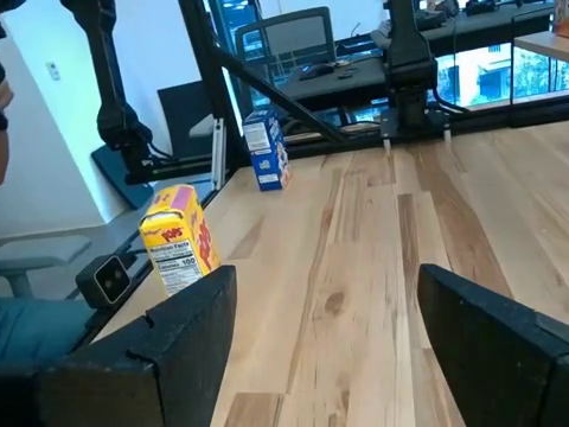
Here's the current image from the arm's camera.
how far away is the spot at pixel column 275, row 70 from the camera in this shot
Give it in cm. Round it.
184 cm
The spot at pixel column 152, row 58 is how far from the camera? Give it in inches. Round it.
137 in
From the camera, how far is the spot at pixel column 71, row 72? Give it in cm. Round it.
282 cm
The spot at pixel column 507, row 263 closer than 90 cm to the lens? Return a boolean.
True
